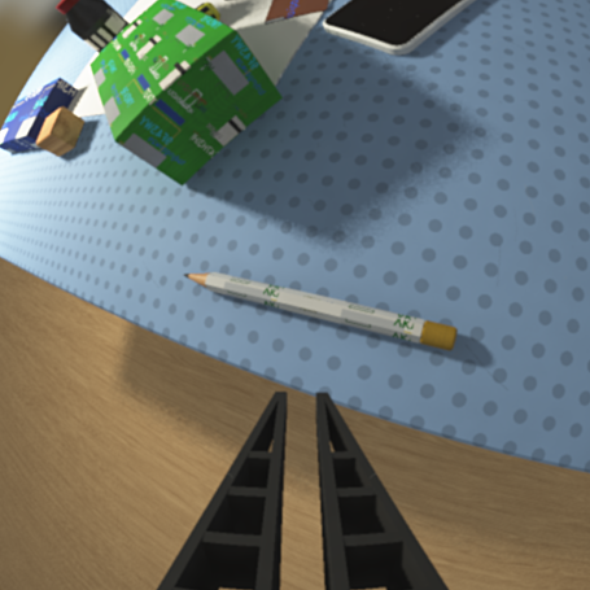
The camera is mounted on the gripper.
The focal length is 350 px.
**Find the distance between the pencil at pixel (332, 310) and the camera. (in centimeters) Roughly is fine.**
15 cm

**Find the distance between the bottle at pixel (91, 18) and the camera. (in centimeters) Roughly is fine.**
23 cm

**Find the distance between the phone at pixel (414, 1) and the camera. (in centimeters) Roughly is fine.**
17 cm

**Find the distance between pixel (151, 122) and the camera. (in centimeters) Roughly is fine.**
16 cm

